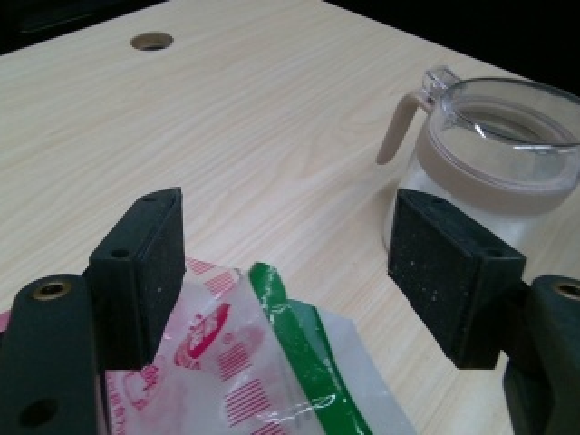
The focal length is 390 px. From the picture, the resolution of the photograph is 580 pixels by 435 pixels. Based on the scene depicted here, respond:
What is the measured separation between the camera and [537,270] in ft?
0.908

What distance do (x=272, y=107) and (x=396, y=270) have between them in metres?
0.296

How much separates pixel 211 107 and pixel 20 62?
226mm

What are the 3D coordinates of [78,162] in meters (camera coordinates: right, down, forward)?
(-0.172, -0.045, 0.309)

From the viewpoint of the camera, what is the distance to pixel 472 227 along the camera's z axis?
8.8cm

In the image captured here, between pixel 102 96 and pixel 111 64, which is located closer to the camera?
pixel 102 96

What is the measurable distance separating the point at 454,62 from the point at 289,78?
7.86 inches

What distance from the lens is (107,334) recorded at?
7.4cm

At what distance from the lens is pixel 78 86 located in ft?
1.248

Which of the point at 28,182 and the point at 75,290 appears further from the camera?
the point at 28,182

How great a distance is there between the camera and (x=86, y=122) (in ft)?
1.125

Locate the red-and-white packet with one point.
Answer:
[241, 381]

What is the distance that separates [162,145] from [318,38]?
0.261 m

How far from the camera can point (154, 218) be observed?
8.6 centimetres

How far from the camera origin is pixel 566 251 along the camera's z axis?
0.953 feet

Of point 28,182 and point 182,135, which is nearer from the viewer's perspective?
point 28,182

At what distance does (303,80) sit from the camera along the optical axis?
41.5 cm

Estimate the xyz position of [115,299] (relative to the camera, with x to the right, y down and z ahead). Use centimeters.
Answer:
(-3.3, 1.6, 7.2)
